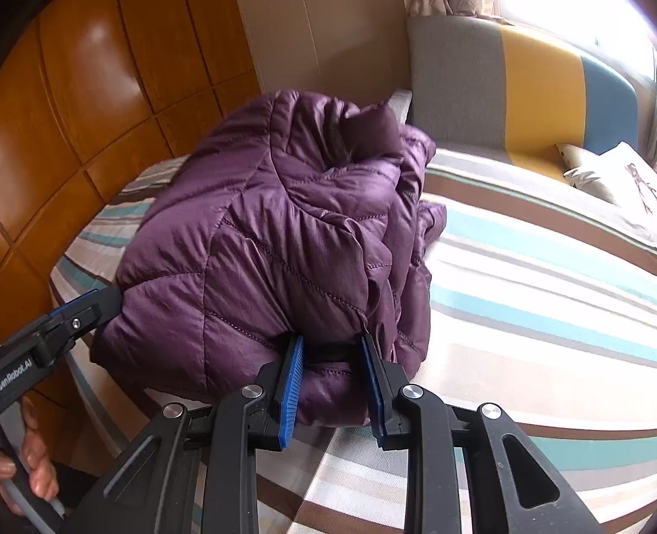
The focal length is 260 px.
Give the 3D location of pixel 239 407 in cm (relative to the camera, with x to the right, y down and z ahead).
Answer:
(-2.6, 4.1, 6.6)

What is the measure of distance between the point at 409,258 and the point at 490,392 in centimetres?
10.2

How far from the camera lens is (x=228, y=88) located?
1.05 m

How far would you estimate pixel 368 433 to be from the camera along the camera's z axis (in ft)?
0.42

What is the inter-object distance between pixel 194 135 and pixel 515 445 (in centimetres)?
131.6

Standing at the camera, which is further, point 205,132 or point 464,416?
point 205,132

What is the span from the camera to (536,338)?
145 millimetres

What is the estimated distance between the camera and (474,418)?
63 millimetres

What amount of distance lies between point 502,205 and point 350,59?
1.20m

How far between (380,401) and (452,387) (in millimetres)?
94

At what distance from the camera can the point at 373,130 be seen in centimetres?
15.8

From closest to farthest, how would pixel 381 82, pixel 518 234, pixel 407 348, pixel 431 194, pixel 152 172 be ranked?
pixel 407 348 → pixel 518 234 → pixel 431 194 → pixel 152 172 → pixel 381 82

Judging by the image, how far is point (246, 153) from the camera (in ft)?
0.56

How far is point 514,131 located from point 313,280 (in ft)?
3.37

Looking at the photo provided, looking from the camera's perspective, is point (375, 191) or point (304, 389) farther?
point (375, 191)

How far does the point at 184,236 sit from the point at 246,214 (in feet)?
0.12

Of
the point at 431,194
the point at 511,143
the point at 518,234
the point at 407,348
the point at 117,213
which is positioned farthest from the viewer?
the point at 511,143

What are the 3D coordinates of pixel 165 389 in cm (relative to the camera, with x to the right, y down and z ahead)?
(-9.0, 6.6, 11.3)

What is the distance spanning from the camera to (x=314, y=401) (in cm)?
10.5

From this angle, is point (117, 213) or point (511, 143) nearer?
point (117, 213)

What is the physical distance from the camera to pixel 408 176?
0.17 meters

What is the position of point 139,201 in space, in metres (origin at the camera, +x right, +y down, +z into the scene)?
(-0.432, -0.154, 0.474)

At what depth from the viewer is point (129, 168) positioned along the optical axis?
73.8cm
